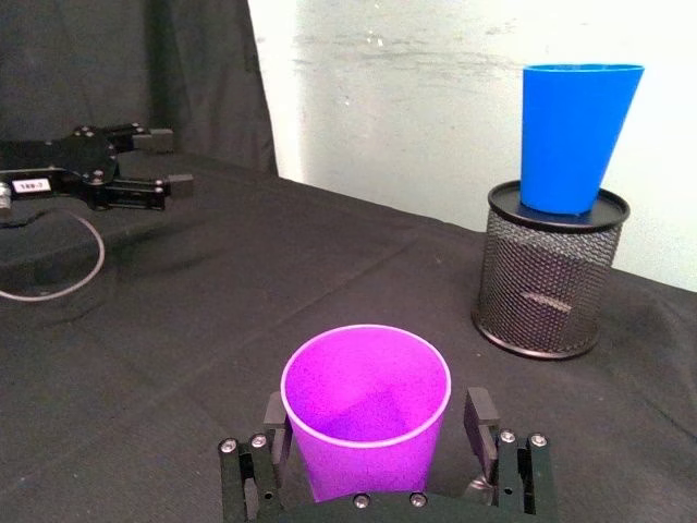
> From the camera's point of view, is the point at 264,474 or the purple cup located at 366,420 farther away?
purple cup located at 366,420
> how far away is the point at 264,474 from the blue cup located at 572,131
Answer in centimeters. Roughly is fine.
23
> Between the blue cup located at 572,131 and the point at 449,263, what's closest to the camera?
blue cup located at 572,131
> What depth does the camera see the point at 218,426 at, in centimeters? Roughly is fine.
24
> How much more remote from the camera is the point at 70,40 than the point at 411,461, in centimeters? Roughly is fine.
54
